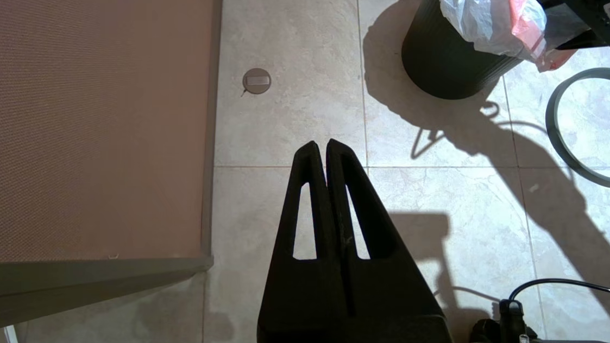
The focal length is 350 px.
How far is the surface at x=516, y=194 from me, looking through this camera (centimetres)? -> about 72.2 cm
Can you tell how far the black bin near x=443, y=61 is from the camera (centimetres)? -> about 65.6 cm
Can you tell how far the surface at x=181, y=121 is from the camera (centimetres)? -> about 51.8 cm
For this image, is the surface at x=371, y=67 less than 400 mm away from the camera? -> no
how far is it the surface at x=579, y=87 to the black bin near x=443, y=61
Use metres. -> about 0.389 m
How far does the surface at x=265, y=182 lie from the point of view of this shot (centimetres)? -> about 69.4 cm
